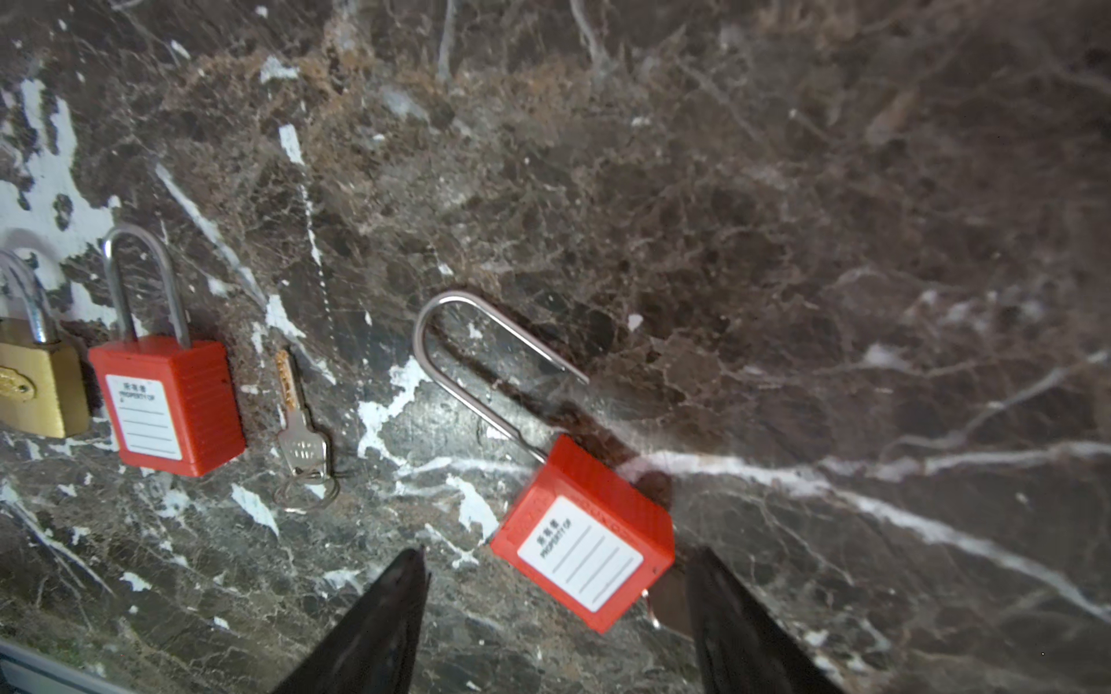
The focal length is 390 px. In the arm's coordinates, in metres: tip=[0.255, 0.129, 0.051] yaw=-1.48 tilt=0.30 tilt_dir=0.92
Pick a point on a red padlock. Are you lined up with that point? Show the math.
Red padlock: pixel (581, 535)
Going straight down, the gripper lands at: (565, 510)
Gap right in the picture ≈ 0.005 m
Gap up in the picture ≈ -0.008 m
Picture right, in the arm's axes = (cos(yaw), sin(yaw)) = (cos(-1.48), sin(-1.48)) = (0.091, -0.996)
Picture up, in the arm's axes = (-sin(yaw), cos(yaw)) = (0.996, 0.091)
Move = gap right * picture right + gap up * picture up = 0.005 * (0.091, -0.996) + (-0.008) * (0.996, 0.091) = (-0.008, -0.006) m
New position = tip + move = (0.255, 0.129) + (-0.008, -0.006) = (0.247, 0.123) m
Distance to move = sqrt((-0.008)^2 + (-0.006)^2) = 0.010 m
Lined up (within 0.02 m)? 0.010 < 0.02, so yes
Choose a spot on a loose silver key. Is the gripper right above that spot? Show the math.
Loose silver key: pixel (299, 420)
Going straight down, the gripper lands at: (565, 510)
Gap right in the picture ≈ -0.109 m
Gap up in the picture ≈ 0.009 m
Picture right, in the arm's axes = (cos(yaw), sin(yaw)) = (cos(-1.48), sin(-1.48)) = (0.091, -0.996)
Picture up, in the arm's axes = (-sin(yaw), cos(yaw)) = (0.996, 0.091)
Move = gap right * picture right + gap up * picture up = -0.109 * (0.091, -0.996) + 0.009 * (0.996, 0.091) = (-0.001, 0.109) m
New position = tip + move = (0.255, 0.129) + (-0.001, 0.109) = (0.254, 0.238) m
Distance to move = sqrt((-0.001)^2 + 0.109^2) = 0.109 m
Lined up (within 0.02 m)? 0.109 >= 0.02, so no
